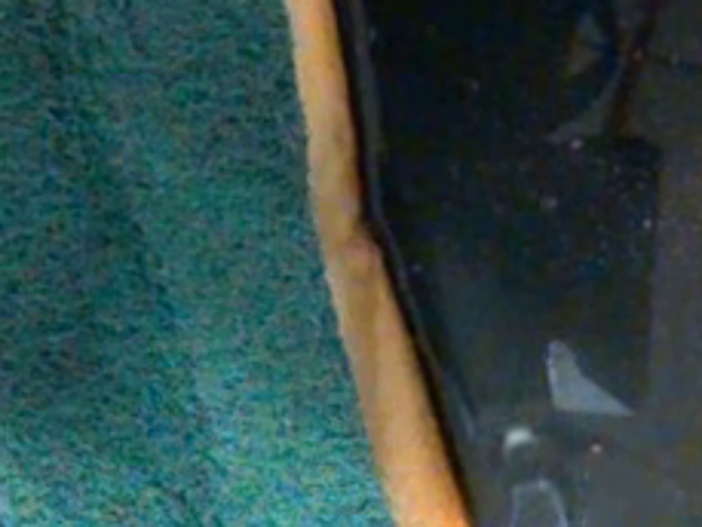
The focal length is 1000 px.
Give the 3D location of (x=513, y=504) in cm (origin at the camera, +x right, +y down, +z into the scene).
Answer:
(2.3, 3.5, 14.9)

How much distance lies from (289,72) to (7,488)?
5.9 cm

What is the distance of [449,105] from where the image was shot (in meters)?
0.13

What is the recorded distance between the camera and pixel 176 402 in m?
0.11

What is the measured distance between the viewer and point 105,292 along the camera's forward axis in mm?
109

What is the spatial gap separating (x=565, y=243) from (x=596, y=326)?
13 millimetres

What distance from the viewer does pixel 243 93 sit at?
103 millimetres

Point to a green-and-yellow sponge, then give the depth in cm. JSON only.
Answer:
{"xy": [139, 323], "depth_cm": 11.0}

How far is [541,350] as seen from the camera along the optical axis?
143 millimetres

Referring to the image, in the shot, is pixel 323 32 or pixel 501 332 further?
pixel 501 332

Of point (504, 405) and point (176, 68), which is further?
point (504, 405)

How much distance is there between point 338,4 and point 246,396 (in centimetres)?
5.4

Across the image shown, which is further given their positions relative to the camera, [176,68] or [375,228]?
[375,228]

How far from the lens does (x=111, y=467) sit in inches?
4.50

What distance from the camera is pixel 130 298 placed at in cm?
10.9

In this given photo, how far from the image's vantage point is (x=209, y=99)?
10.3 centimetres

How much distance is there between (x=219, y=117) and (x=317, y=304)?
0.074 feet

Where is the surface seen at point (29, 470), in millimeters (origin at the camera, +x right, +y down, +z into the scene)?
(-38, 24, 114)
